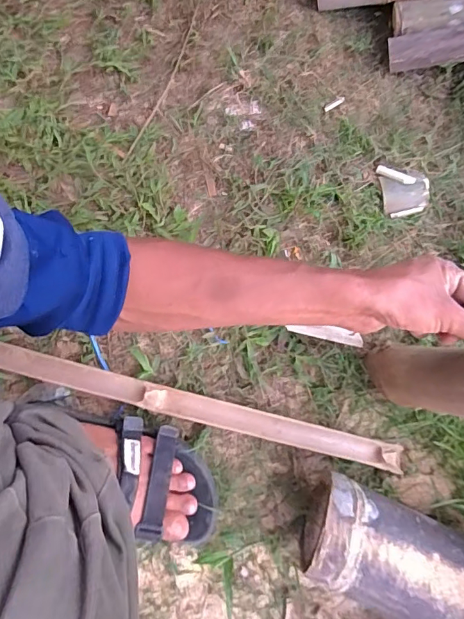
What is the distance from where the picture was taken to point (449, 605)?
507 mm

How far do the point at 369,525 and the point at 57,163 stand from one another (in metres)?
0.592

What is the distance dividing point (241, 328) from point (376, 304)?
10.51 inches

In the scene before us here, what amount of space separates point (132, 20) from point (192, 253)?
579 mm

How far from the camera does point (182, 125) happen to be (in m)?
0.665

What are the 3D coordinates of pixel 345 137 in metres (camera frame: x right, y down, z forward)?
(0.174, -0.280, 0.677)

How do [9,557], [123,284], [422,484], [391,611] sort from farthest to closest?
[422,484] → [391,611] → [123,284] → [9,557]

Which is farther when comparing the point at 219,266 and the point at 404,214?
the point at 404,214

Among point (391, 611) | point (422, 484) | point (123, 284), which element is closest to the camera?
point (123, 284)

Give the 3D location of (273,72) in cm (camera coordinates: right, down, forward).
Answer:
(6.7, -40.3, 68.4)

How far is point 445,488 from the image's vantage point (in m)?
0.592

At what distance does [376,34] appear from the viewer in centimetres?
70.5

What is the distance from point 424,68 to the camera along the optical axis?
2.293ft

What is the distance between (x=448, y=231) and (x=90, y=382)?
0.550 metres

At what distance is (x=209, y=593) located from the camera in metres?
0.593

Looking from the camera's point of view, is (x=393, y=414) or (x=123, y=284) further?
(x=393, y=414)

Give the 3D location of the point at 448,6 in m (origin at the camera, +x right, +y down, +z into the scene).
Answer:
(0.335, -0.479, 0.646)

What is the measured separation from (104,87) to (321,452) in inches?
24.72

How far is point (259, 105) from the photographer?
2.235 feet

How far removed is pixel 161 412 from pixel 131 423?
0.138ft

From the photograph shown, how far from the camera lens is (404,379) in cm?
54.1

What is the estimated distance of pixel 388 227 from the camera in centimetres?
66.8

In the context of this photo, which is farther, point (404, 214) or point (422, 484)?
point (404, 214)
